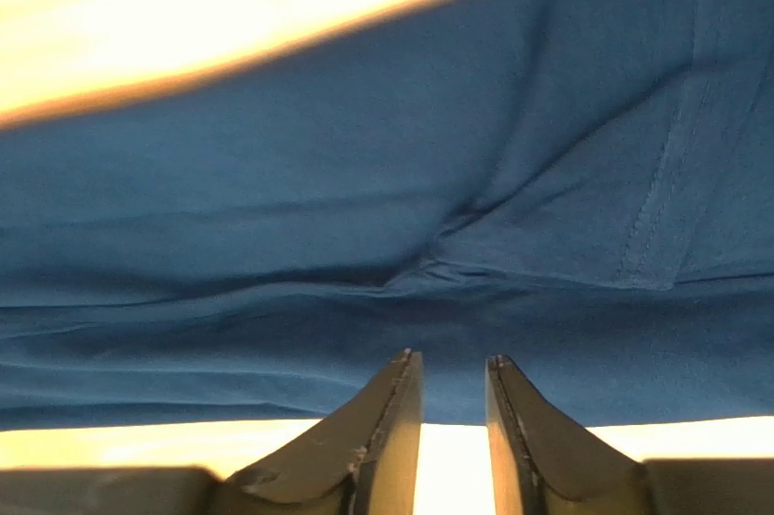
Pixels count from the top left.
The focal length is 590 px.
Input: can u tell if the navy cloth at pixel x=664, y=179 is left or right of gripper
Output: Right.
Input: How far ahead of the fingertips is the navy cloth, measured along the gripper's pointing direction, in centimeters?
Output: 7.0 centimeters.
